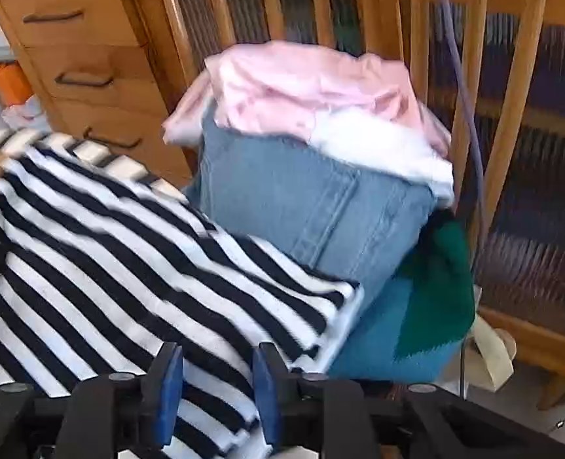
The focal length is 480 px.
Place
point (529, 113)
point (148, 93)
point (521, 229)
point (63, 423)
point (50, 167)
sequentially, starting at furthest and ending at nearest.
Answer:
point (148, 93)
point (521, 229)
point (529, 113)
point (50, 167)
point (63, 423)

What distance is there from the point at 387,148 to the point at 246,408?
0.256 m

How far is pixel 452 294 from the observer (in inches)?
14.12

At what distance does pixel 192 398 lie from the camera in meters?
0.165

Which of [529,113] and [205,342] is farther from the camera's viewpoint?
[529,113]

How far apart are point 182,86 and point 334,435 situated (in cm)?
73.1

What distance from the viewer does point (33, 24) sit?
765mm

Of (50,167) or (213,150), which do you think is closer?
(50,167)

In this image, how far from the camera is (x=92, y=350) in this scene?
186 millimetres

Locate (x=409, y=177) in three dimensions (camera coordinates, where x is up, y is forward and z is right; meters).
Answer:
(0.039, 0.357, 0.096)

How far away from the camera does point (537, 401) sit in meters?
0.763

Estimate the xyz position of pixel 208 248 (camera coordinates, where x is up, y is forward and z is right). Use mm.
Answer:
(-8, 207, -32)

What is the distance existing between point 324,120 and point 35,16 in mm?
675

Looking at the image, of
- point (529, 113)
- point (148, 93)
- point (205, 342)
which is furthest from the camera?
point (148, 93)

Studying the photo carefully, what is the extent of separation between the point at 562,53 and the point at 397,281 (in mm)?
281

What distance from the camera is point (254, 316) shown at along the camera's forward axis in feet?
0.600

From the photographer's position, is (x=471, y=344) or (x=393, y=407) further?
(x=471, y=344)

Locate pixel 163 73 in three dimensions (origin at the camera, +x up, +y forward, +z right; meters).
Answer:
(0.249, 0.728, -0.184)

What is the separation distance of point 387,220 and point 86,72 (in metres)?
0.684

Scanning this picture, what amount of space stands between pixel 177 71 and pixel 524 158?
518 millimetres

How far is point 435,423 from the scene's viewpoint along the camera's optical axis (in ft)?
0.246

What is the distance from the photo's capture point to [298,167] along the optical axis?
1.174ft

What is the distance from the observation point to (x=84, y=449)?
0.205 feet
